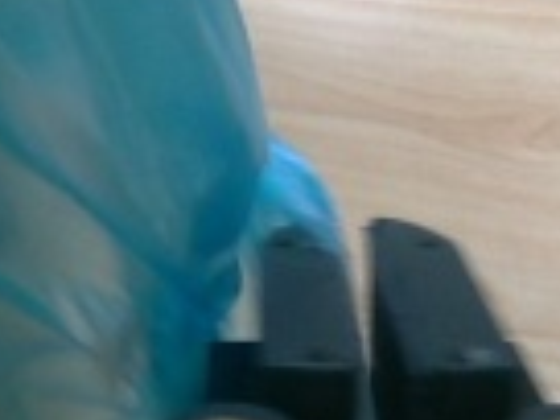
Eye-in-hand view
1. Along the viewing direction, how far away is the point at (397, 298) in millimeters?
86
2. Estimate the camera's range to the point at (492, 380). Answer in millimeters.
73
3. How far off is the point at (500, 179) from whoever took this picture in millimeters?
242
4. Distance from camera: which is greater, the point at (500, 282) or the point at (529, 43)?
point at (529, 43)
